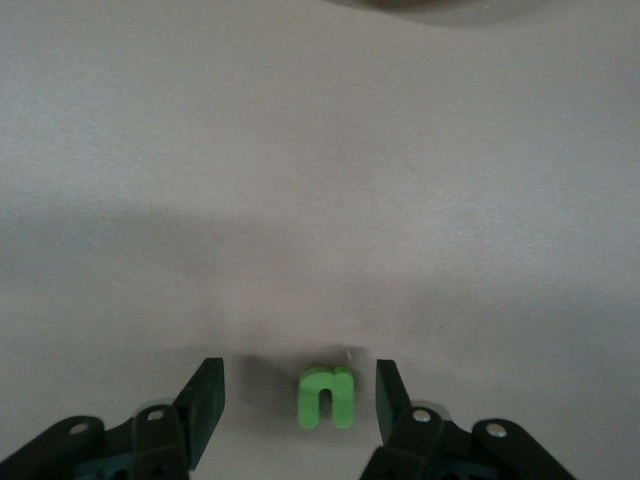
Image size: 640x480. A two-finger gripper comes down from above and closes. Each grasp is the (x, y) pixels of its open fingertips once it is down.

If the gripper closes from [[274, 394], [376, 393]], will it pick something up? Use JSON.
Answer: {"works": true}

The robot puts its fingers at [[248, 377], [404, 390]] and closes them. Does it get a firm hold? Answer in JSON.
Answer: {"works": true}

